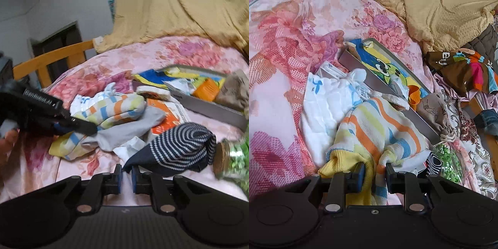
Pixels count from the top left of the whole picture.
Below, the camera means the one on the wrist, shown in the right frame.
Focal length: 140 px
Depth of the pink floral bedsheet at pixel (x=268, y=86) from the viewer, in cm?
7.7 centimetres

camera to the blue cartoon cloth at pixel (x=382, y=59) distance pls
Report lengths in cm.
47.6 centimetres

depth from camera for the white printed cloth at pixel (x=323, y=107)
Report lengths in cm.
15.2 centimetres

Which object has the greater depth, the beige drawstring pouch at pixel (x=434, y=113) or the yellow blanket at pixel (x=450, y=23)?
The yellow blanket

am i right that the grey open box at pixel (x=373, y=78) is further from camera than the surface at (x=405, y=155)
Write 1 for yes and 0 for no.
1

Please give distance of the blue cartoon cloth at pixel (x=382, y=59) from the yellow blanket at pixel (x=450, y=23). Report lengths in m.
0.702 metres

